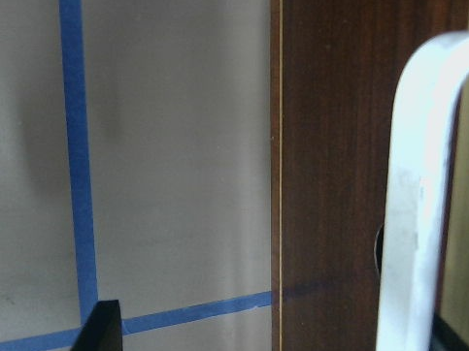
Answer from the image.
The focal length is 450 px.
Q: Could you work out how far sideways the hand needs to shift to line up with the white handle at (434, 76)?
A. right by 0.05 m B. left by 0.05 m
A: A
Q: Give the up/down error between the gripper's forward axis and the white handle, measured in the wrist camera view.
A. up by 0.08 m B. down by 0.08 m
A: A
Q: What is the distance between the camera and the white handle?
A. 0.03 m B. 0.06 m C. 0.12 m D. 0.02 m
A: C
